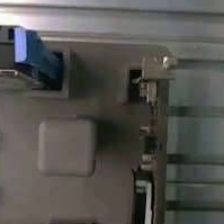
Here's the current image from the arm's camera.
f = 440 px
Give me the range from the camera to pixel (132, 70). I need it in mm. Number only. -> 328
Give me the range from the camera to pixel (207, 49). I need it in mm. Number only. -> 371
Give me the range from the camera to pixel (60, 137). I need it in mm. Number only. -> 226
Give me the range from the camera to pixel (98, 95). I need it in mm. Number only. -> 365
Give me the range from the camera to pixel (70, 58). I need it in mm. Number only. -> 331
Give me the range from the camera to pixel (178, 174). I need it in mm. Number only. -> 372
